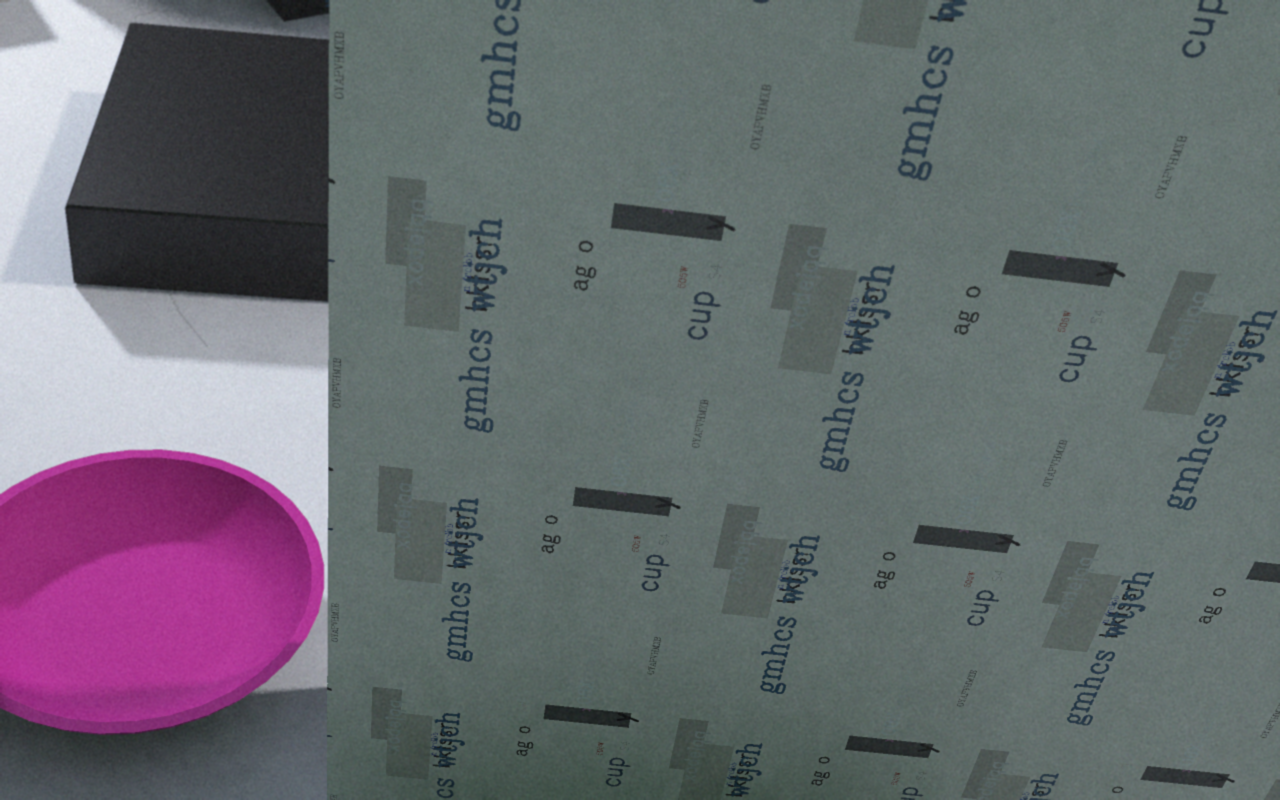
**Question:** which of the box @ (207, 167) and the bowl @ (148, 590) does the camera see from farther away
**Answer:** the box

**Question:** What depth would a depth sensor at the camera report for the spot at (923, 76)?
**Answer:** 23.6 cm

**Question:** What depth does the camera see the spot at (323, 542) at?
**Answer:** 44.2 cm

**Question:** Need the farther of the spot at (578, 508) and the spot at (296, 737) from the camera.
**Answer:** the spot at (296, 737)

